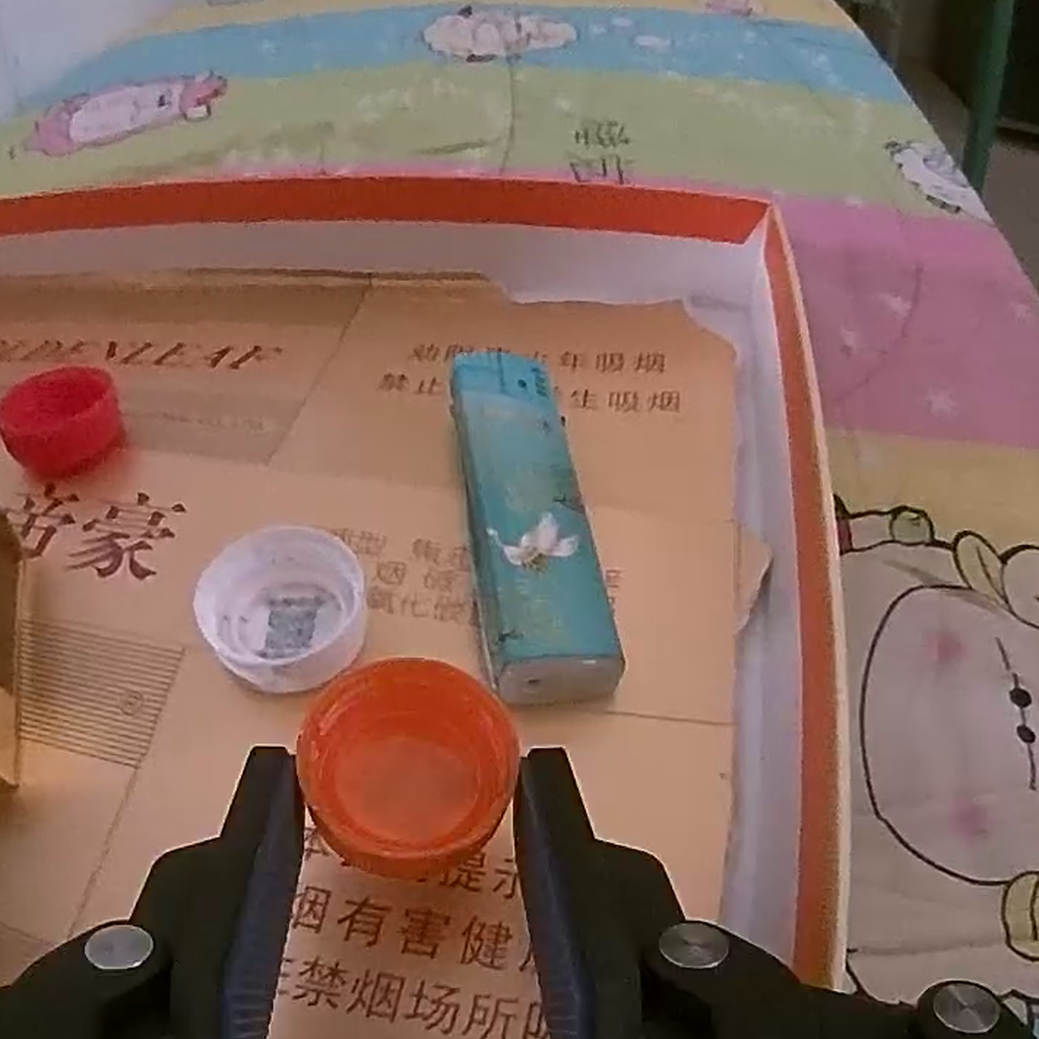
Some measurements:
Prompt: Could you tell me the width of the teal lighter? Tell me briefly.
Response: roughly 2.2 cm

Prompt: The orange cap near x=411, y=756: how wide? Tell me briefly.
Response: 3.0 cm wide.

Prompt: How much distance separates the camera from the orange cap near x=411, y=756? Tell me briefly.
Response: Around 12.4 cm.

Prompt: Find the distance between the orange cap near x=411, y=756 and the teal lighter near x=548, y=632. Answer in a sentence.
Response: That's roughly 3.7 cm.

